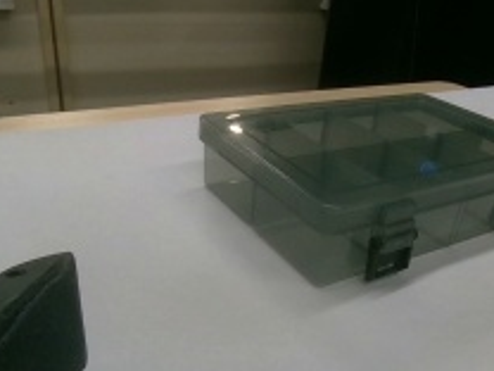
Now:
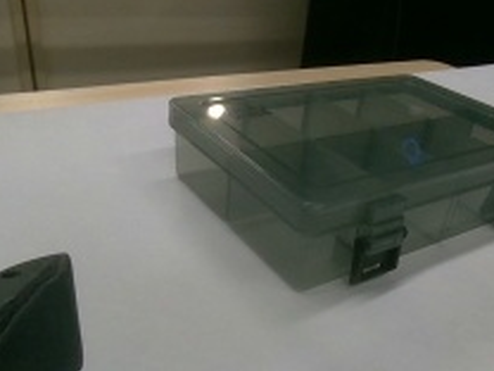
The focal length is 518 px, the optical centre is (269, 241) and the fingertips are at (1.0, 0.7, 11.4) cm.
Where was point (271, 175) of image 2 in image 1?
[293, 180]
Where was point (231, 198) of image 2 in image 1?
[256, 205]
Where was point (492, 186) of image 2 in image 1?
out of view
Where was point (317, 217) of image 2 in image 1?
[335, 218]
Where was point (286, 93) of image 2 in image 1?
[307, 110]
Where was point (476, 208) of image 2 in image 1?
[483, 215]
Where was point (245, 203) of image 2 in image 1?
[269, 208]
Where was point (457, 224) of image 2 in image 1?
[465, 230]
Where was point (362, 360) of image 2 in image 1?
[375, 348]
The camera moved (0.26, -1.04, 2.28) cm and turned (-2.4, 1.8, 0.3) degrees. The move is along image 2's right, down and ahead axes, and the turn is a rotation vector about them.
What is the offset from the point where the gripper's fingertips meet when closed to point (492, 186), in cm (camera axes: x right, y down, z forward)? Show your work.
Same point in image 1: out of view, so can't triangulate
Depth by eye ≈ 27.1 cm
Right of the camera = (x − centre x) × depth / focal length = (492 − 269) × 27.1 / 518 = 11.7 cm
Down from the camera = (y − centre y) × depth / focal length = (186 − 241) × 27.1 / 518 = -2.9 cm
Offset = (right, down, depth) − fingertips = (11.7, -2.9, 27.1) − (1.0, 0.7, 11.4) = (10.7, -3.6, 15.7) cm
Between the fingers? no
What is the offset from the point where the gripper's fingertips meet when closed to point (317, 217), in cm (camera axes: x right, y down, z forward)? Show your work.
Same point in image 1: (335, 218)
Lens distortion: small
Corrected for the turn = (335, 218) rotated by (2.4, -1.8, -0.3) degrees = (319, 196)
Disparity in y = 196 − 217 = -21 px
Pixels from centre = 196 − 241 = -45 px
Depth = (focal length × move down − pixels from centre × move ahead) / disparity = (518 × (-1.04) − (-45) × 2.28) / (-21) = (-538.72 − (-102.6)) / (-21) = -436.12 / (-21) = 20.8 cm
Right of the camera = (x − centre x) × depth / focal length = (317 − 269) × 20.8 / 518 = 1.9 cm
Down from the camera = (y − centre y) × depth / focal length = (217 − 241) × 20.8 / 518 = -1.0 cm
Offset = (right, down, depth) − fingertips = (1.9, -1.0, 20.8) − (1.0, 0.7, 11.4) = (0.9, -1.7, 9.4) cm
Between the fingers? no
